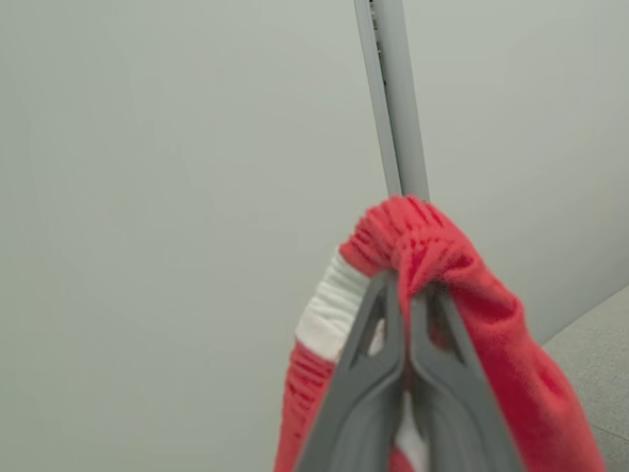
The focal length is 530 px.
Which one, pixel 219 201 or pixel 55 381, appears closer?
pixel 55 381

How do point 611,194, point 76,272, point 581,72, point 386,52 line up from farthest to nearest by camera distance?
point 611,194 → point 581,72 → point 386,52 → point 76,272

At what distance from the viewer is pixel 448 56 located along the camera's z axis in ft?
2.514

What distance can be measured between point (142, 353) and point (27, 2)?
0.352 meters

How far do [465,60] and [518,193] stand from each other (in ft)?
0.844

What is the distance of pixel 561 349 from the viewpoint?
591 mm

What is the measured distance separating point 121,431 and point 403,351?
1.962 ft

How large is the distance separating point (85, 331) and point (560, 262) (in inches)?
32.59

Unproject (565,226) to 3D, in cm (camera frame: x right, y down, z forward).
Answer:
(50.0, -2.1, 97.9)

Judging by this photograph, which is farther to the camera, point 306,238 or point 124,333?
point 306,238

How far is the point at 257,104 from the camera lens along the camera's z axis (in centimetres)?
63.4

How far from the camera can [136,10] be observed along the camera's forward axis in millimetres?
560

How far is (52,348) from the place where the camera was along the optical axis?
0.562m

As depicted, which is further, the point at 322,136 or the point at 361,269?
the point at 322,136

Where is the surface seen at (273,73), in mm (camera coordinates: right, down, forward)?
(-45, -191, 640)

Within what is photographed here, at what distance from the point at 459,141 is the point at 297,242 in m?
0.314

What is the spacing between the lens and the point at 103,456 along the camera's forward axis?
23.48 inches

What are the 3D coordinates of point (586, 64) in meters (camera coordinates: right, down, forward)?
(0.524, -0.336, 0.942)

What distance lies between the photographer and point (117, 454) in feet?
1.982

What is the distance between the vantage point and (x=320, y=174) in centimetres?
68.9

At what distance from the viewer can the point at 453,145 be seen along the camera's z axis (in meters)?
0.795

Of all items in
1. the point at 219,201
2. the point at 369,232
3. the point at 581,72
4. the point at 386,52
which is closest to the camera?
the point at 369,232
